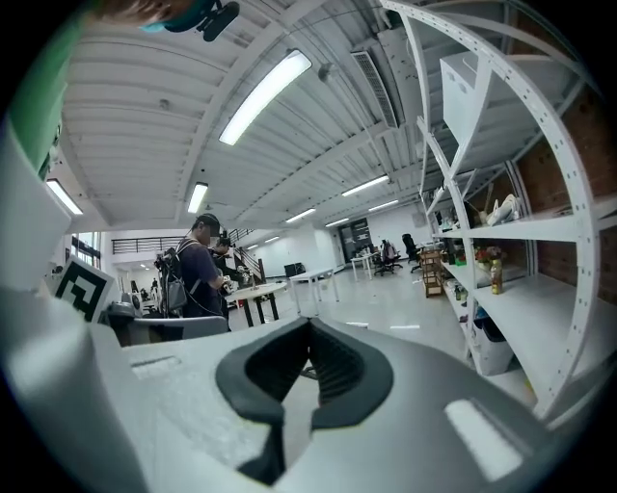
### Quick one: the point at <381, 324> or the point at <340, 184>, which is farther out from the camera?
The point at <340, 184>

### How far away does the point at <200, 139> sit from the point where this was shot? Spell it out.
One hundred twenty-six centimetres

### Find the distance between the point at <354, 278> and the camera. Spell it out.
Five hundred four centimetres

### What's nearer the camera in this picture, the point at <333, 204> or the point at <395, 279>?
The point at <395, 279>

